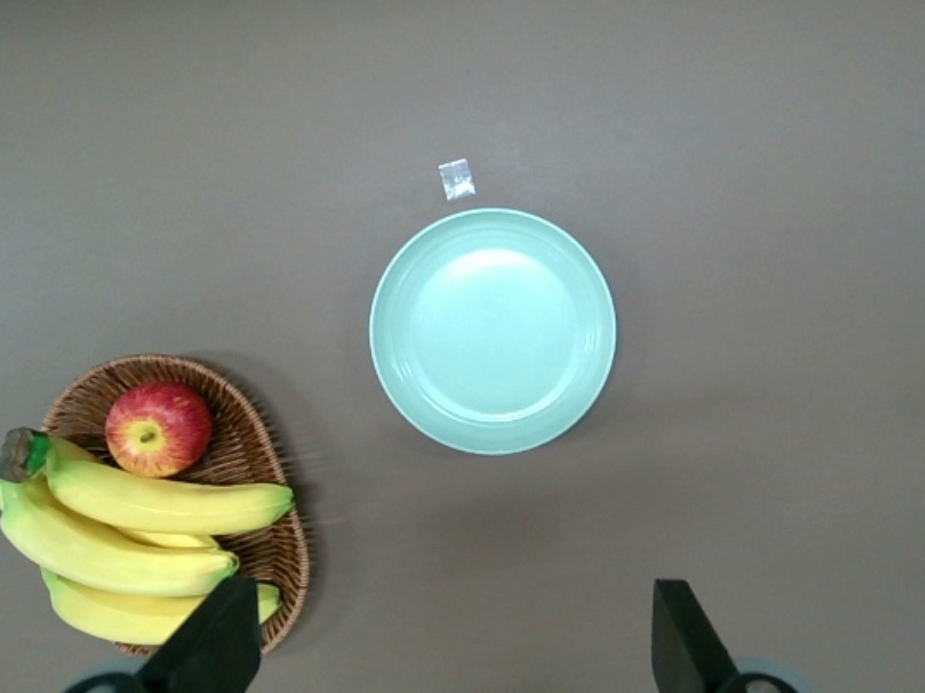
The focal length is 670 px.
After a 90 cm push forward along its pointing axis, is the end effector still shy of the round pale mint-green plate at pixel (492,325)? No
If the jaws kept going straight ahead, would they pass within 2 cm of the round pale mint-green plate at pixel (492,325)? No
